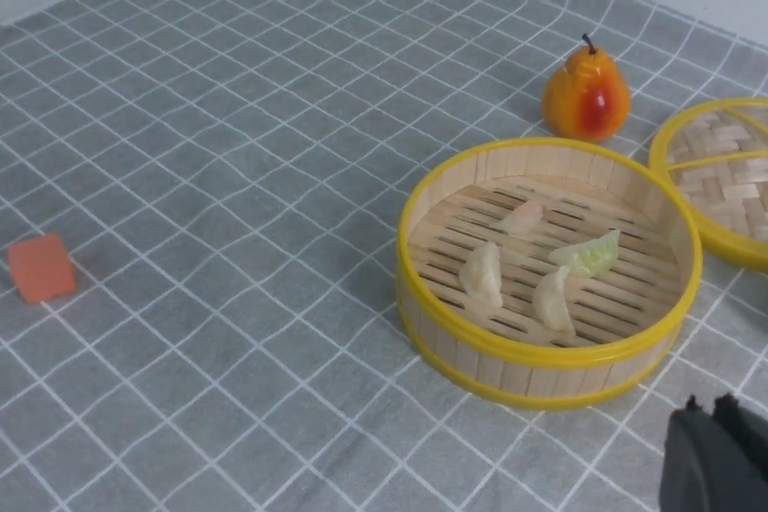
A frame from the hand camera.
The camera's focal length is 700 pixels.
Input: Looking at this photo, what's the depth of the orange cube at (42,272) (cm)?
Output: It's 53.5 cm away.
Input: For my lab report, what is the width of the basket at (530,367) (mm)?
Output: I'd estimate 212 mm.
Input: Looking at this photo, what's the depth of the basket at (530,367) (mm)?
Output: Somewhere near 456 mm.
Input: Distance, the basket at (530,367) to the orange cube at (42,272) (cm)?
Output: Looks like 37.4 cm.
